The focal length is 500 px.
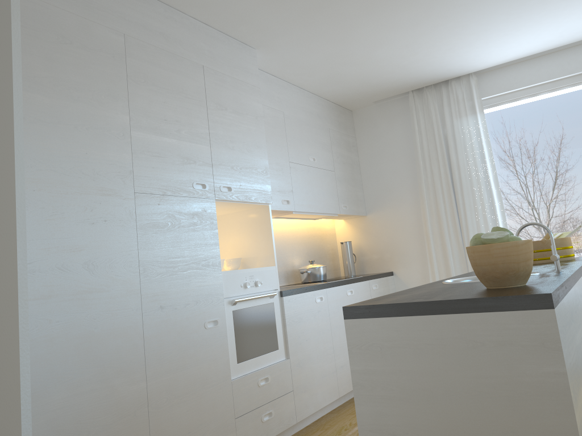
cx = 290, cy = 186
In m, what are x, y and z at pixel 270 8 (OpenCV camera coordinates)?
(-0.13, -1.11, 3.15)

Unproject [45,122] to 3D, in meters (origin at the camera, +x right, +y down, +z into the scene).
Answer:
(-1.06, -0.28, 2.17)

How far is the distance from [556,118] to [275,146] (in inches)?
99.4

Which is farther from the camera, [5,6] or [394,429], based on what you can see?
[394,429]

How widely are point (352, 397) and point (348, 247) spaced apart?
1.51m

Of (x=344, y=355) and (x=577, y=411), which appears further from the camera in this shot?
(x=344, y=355)

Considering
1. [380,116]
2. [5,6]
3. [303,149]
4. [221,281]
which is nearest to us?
[5,6]

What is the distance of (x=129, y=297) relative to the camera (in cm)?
237

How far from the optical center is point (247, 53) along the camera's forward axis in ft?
11.8

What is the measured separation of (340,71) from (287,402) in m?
2.64

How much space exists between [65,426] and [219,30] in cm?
245

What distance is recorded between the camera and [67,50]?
2332 mm

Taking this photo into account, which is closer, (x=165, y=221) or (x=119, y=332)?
(x=119, y=332)

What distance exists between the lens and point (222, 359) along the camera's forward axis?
2.81 metres

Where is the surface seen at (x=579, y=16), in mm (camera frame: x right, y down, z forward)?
(2161, -1276, 3768)

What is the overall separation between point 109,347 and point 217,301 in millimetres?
746

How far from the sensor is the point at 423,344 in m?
1.44

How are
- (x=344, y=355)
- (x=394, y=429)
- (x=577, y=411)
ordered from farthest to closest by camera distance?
(x=344, y=355) → (x=394, y=429) → (x=577, y=411)

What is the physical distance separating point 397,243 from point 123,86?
3.35 metres

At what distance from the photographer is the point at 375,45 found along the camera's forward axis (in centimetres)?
386

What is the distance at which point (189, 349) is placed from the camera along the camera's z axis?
2.62 meters

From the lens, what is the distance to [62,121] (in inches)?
88.3

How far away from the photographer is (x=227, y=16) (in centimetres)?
319
